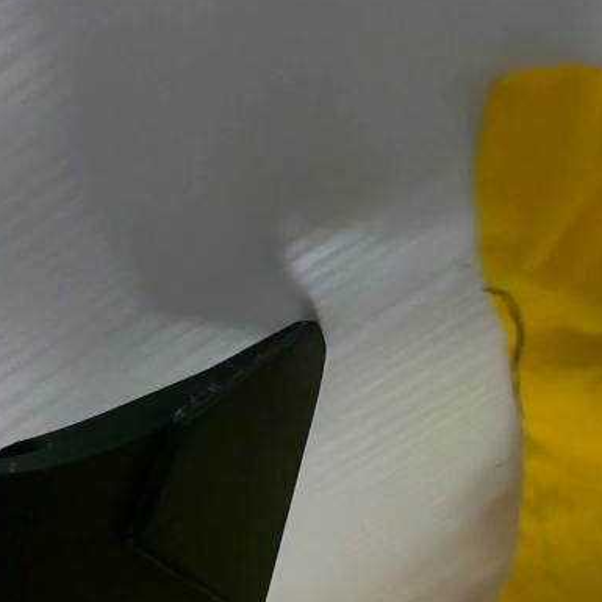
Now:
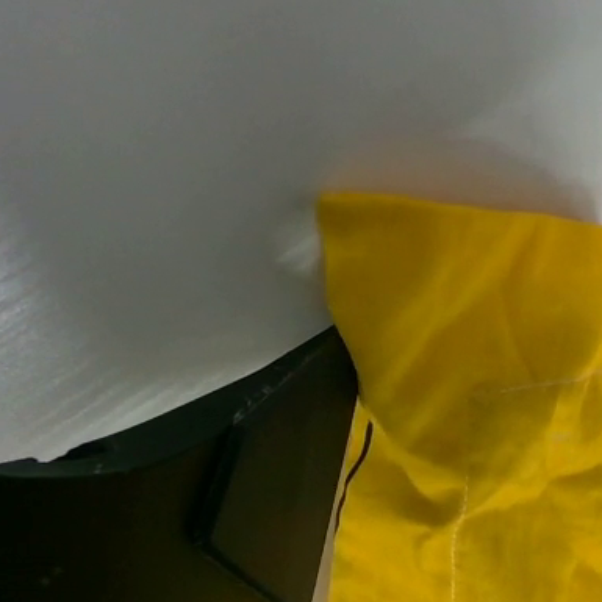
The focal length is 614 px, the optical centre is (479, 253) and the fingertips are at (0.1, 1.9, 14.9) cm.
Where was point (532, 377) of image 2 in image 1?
out of view
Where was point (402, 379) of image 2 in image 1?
[559, 240]
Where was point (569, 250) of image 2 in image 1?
out of view
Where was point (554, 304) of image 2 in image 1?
out of view
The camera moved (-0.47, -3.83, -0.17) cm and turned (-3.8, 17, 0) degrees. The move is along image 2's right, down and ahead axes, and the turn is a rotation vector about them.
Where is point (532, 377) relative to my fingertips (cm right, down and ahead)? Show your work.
In image 1: out of view, so can't triangulate
Depth ≈ 15.8 cm
Right of the camera = (x - centre x) × depth / focal length = (532 - 479) × 15.8 / 614 = 1.4 cm
Down from the camera = (y - centre y) × depth / focal length = (377 - 253) × 15.8 / 614 = 3.2 cm
From the fingertips = (right, down, depth) - fingertips = (1.4, 3.2, 15.8) - (0.1, 1.9, 14.9) = (1.3, 1.3, 0.9) cm
Is that point where the fingertips would close? maybe
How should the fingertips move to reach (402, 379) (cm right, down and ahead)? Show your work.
In image 1: (559, 240)
Lens distortion: small
Without the rotation = (559, 240) rotated by (3.8, -17, 0) degrees = (375, 199)
Shift in y = 199 - 379 = -180 px
Pixels from centre = 199 - 253 = -54 px
Depth = (focal length × move down - pixels from centre × move ahead) / shift = (614 × (-3.83) - (-54) × (-0.17)) / (-180) = (-2351.62 - 9.18) / (-180) = -2360.8 / (-180) = 13.1 cm
Right of the camera = (x - centre x) × depth / focal length = (402 - 479) × 13.1 / 614 = -1.6 cm
Down from the camera = (y - centre y) × depth / focal length = (379 - 253) × 13.1 / 614 = 2.7 cm
From the fingertips = (right, down, depth) - fingertips = (-1.6, 2.7, 13.1) - (0.1, 1.9, 14.9) = (-1.7, 0.8, -1.8) cm
Is that point where the fingertips would close? yes
